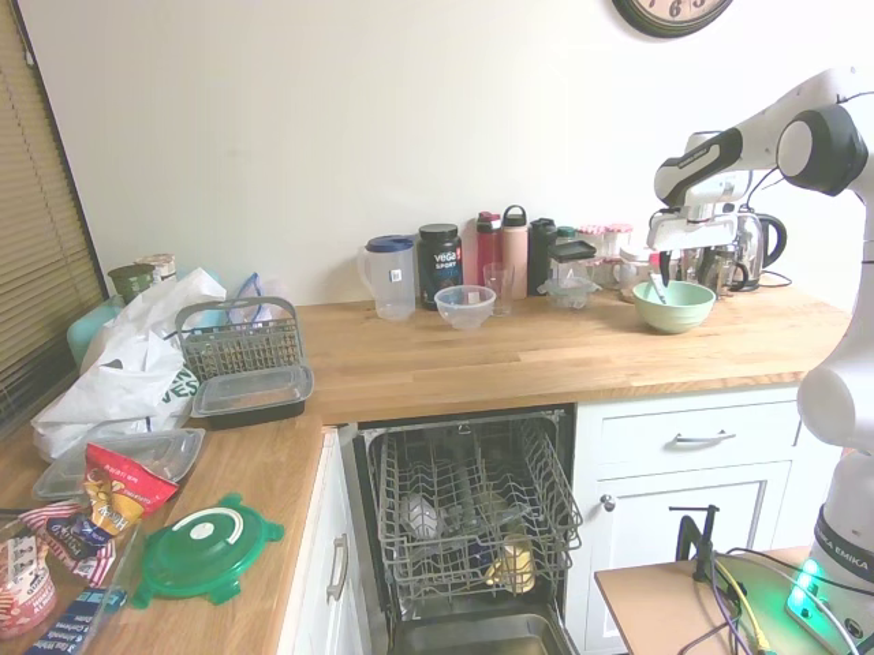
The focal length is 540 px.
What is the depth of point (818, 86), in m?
0.731
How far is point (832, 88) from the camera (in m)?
0.721
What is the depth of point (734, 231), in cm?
121.9
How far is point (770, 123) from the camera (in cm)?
81.4
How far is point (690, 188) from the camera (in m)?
1.027
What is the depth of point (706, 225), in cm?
121.1
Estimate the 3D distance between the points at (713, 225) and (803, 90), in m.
0.485
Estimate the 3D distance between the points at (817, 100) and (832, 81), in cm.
2.7
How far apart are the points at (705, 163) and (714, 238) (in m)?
0.332
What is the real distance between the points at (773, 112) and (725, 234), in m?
0.454
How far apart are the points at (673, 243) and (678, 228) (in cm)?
3.4
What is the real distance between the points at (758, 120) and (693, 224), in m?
0.356
